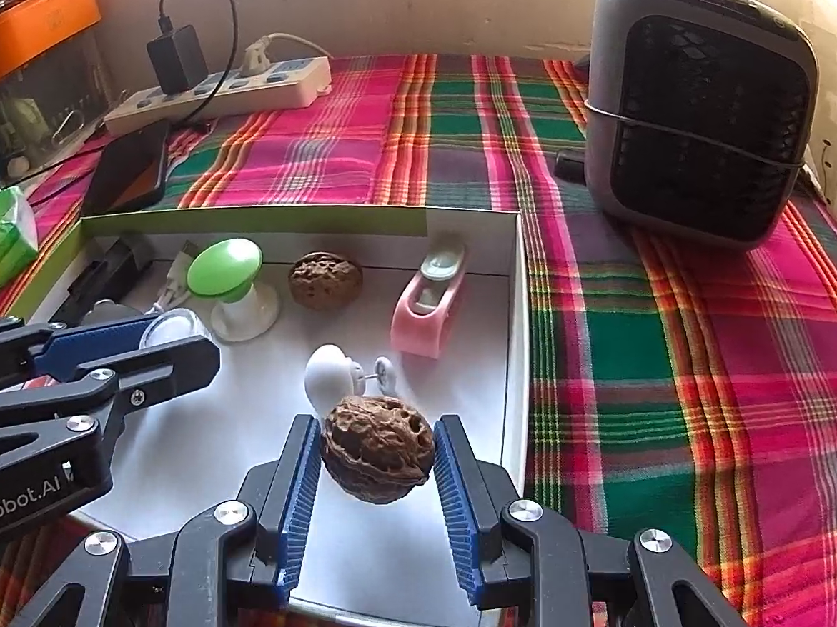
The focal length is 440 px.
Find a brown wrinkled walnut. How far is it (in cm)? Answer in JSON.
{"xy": [377, 443], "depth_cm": 10.3}
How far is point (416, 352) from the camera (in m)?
0.159
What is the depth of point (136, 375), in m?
0.119
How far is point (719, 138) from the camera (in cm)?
13.7
